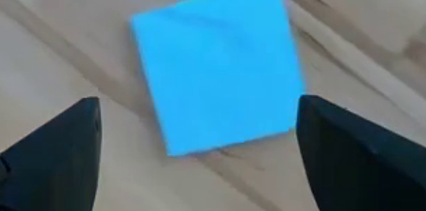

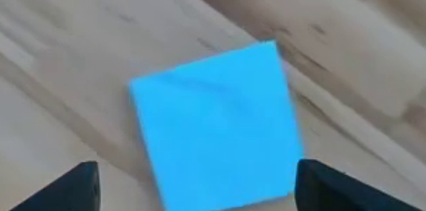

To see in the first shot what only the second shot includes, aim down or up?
up
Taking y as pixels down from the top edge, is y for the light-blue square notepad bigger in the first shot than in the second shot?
no
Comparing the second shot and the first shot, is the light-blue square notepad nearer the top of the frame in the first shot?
yes
